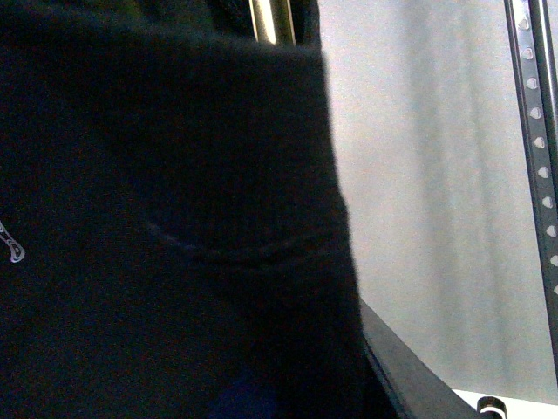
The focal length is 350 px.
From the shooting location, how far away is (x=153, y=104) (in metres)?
0.08

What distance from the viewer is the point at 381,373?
0.07 meters

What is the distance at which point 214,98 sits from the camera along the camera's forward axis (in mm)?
74

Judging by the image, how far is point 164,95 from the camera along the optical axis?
7.5cm

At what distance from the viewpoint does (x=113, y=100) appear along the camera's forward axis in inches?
3.14

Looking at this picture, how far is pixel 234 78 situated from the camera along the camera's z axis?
0.07 m

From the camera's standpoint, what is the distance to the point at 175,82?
7.3cm

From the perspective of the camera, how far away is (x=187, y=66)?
0.07 meters

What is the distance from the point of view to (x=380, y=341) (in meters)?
0.08
